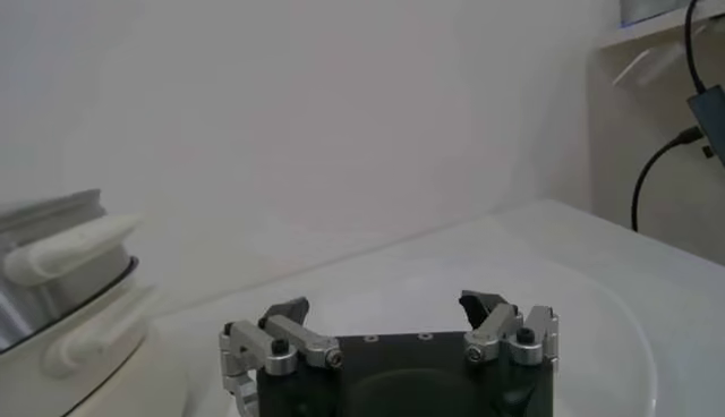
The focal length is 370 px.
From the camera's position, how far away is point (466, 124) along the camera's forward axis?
575 mm

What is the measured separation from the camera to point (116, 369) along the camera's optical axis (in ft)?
0.948

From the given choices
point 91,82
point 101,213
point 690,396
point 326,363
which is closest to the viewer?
point 326,363

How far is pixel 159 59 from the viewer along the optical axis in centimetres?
52.1

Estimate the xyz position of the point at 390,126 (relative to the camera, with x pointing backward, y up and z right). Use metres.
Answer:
(-0.570, 0.136, 0.038)

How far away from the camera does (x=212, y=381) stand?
0.385 m

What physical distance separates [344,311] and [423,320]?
10.3 cm

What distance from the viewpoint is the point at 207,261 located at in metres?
0.625

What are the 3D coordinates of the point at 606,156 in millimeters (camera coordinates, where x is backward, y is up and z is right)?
(-603, 95, 393)

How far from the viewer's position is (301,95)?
547 millimetres

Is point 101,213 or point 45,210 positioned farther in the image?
point 101,213

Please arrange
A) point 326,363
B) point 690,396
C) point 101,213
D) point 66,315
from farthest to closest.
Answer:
point 101,213
point 66,315
point 690,396
point 326,363

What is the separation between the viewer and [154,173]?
0.564 meters

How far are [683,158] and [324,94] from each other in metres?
0.552

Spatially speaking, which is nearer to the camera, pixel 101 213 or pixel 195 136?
pixel 101 213

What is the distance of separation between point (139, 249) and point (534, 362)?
2.111ft

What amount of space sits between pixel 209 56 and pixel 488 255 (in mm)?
472

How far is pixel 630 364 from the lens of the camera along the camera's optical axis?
24.8 centimetres

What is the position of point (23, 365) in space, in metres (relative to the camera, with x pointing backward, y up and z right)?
(-0.230, -0.093, -0.212)

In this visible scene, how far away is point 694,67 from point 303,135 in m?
0.506

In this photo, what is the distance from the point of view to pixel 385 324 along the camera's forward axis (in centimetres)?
39.1

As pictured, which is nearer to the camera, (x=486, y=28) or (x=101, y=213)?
(x=101, y=213)

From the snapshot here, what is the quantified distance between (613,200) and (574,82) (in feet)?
0.696
